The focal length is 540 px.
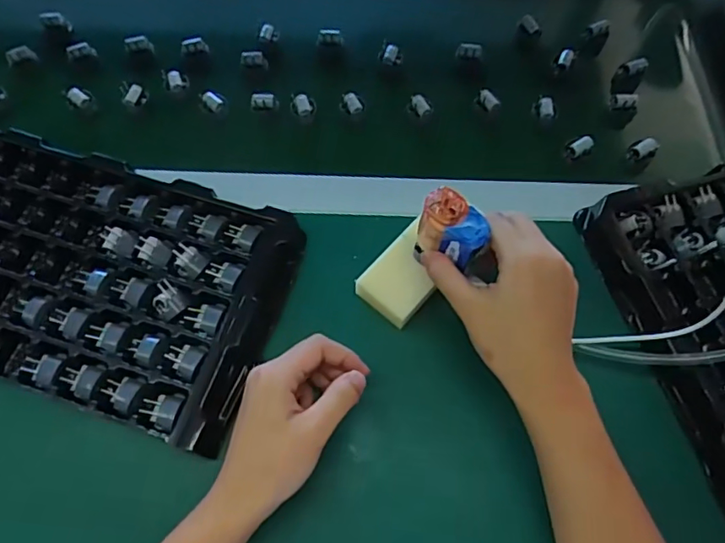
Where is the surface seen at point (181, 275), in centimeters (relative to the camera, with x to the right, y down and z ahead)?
(-14.8, 0.3, 43.6)

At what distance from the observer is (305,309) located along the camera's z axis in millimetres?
453

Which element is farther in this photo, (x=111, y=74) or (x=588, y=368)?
(x=111, y=74)

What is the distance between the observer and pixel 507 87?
55.3 cm

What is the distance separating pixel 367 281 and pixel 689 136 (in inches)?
15.94

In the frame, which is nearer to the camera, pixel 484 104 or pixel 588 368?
pixel 588 368

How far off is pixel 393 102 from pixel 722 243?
323 mm

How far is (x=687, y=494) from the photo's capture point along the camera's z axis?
418mm

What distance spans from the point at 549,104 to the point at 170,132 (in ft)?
1.247

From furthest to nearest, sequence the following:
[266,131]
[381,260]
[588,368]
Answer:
[266,131]
[588,368]
[381,260]

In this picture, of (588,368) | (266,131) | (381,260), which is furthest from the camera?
(266,131)

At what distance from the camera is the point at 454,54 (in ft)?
1.880

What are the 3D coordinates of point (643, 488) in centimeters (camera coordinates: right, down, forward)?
(23.7, 18.4, 45.2)

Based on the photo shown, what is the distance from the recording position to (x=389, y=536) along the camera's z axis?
1.263ft

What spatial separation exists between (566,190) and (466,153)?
10.1 cm

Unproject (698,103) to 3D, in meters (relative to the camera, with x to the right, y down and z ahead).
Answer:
(0.380, -0.191, 0.606)

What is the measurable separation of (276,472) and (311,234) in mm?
213

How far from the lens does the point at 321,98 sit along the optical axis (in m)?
0.543

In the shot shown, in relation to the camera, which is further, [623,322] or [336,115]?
[336,115]

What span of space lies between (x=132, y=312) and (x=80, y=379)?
6.1 centimetres

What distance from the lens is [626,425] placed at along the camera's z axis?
0.460 metres

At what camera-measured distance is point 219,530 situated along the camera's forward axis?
327 mm

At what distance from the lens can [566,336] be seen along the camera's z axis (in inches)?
14.55
